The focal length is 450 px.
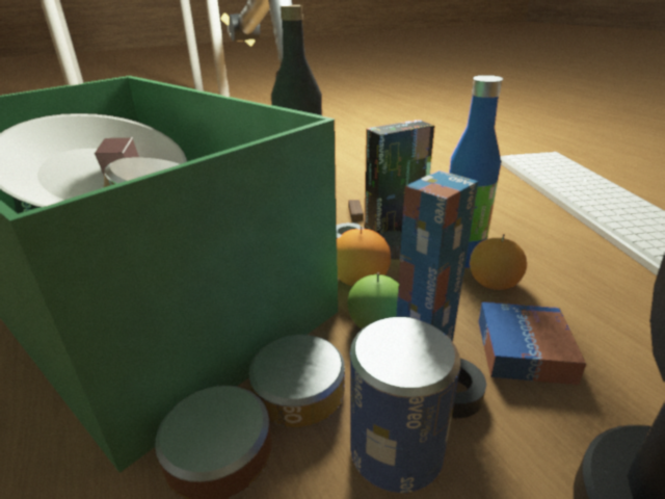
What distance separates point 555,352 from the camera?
0.410m

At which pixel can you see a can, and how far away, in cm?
(214, 443), 32.8 cm

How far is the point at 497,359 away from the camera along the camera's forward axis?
0.410m

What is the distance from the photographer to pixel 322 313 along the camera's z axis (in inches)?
19.24

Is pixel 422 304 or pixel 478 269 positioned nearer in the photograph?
pixel 422 304

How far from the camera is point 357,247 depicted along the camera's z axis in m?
0.514

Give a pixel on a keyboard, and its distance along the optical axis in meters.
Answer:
(596, 204), 0.706 meters

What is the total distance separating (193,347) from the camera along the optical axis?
362 millimetres

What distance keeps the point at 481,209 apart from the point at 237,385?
347mm

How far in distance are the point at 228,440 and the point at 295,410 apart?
59 millimetres

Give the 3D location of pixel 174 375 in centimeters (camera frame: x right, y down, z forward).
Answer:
(-12.7, 10.1, 35.6)

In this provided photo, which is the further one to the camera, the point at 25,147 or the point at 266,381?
the point at 25,147

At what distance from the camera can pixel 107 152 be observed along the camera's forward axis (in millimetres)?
451

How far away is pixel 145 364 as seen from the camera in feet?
1.086

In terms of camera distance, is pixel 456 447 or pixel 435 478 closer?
pixel 435 478

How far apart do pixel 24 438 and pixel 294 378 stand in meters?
0.232

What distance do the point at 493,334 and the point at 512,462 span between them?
121mm

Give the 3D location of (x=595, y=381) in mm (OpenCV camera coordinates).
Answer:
(247, 123, 417)

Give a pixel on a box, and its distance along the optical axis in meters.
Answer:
[394,169], 0.608 meters

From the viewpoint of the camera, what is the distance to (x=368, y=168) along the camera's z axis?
62.1 centimetres
